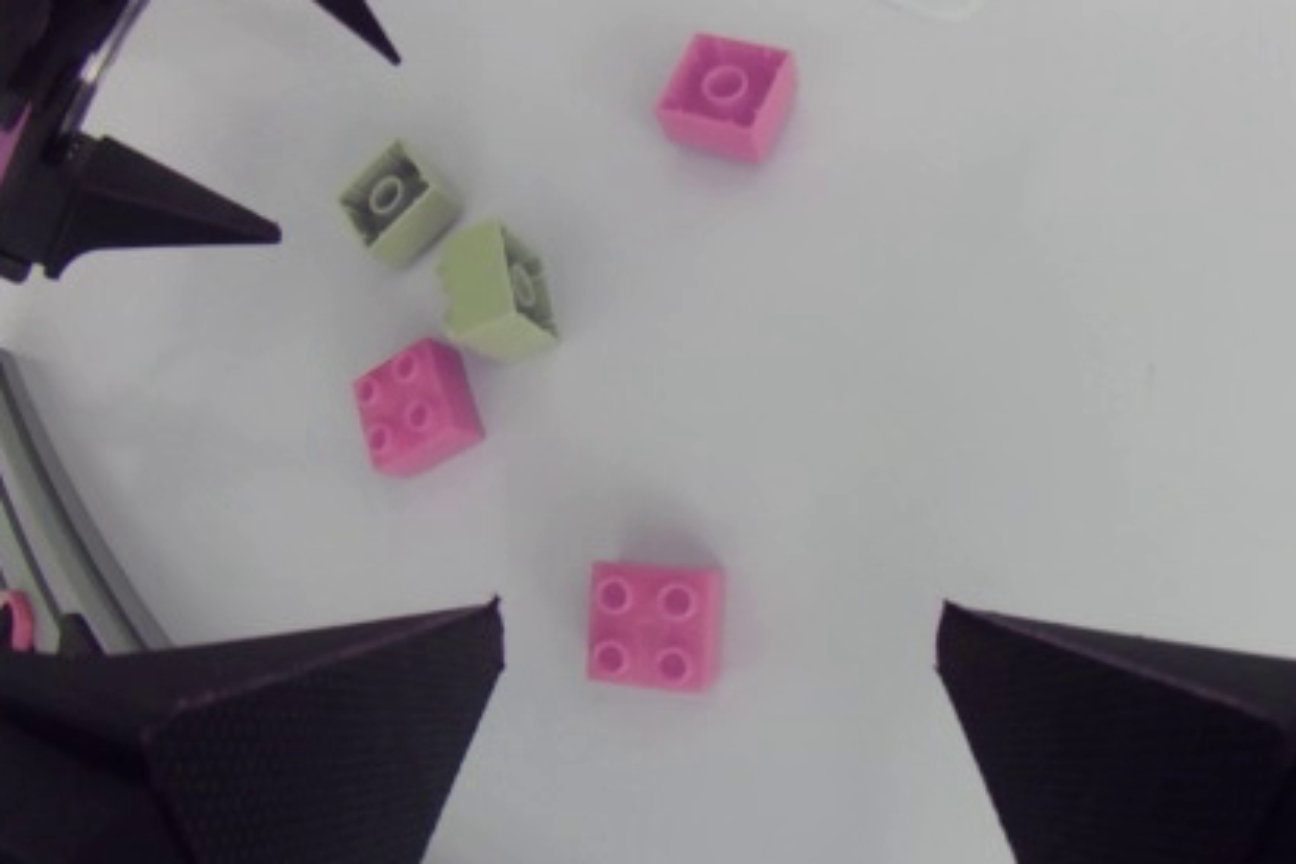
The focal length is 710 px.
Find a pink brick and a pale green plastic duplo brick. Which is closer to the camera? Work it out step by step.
Pink brick: pixel (655, 602), depth ≈ 17.1 cm
Pale green plastic duplo brick: pixel (399, 198), depth ≈ 20.6 cm
Comparison: 17.1 < 20.6
Answer: pink brick
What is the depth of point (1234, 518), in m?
0.16
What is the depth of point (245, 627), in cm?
21.8
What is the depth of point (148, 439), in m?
0.24
